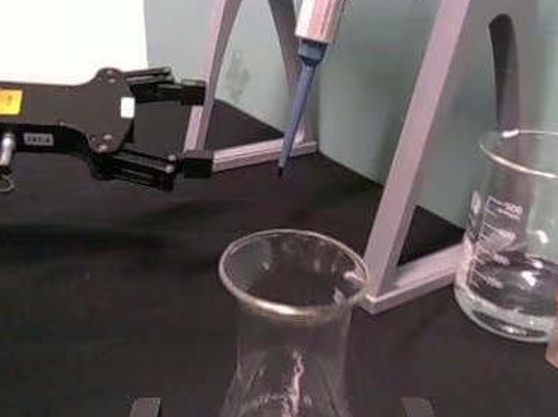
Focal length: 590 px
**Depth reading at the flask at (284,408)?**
17.4 centimeters

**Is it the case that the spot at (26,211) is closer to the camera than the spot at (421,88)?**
No

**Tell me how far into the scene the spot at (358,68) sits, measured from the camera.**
61.4 centimeters

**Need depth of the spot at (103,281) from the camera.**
42.4 centimeters

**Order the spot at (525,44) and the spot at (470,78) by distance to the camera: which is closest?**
The spot at (525,44)

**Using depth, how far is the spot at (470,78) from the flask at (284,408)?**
38.7 centimeters

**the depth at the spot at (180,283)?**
42.6 centimeters

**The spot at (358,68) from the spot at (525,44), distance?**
24.5 centimeters

